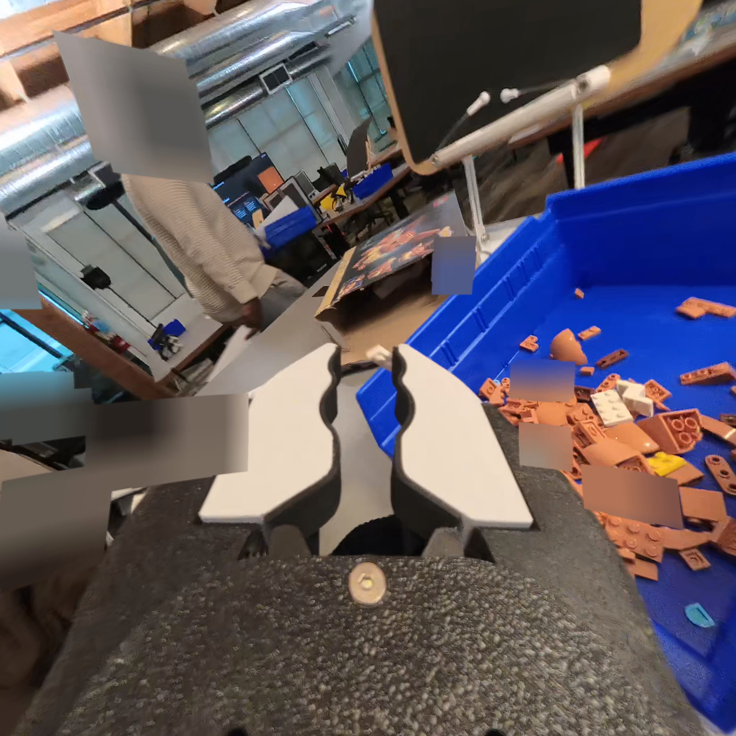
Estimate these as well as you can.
Measured from the camera, the closer of the spot at (31, 90) and the spot at (715, 107) is the spot at (715, 107).
Measured from the camera, the closer of the spot at (659, 204) and the spot at (457, 193) is the spot at (659, 204).
In this image, the depth of the spot at (496, 394) is roughly 11.3 inches.
The distance from the camera to the spot at (524, 273) is 11.9 inches.
The spot at (551, 301) appears at a camera distance of 13.0 inches.
Straight-line distance, the spot at (715, 107) to the spot at (31, 90): 237.1 inches.
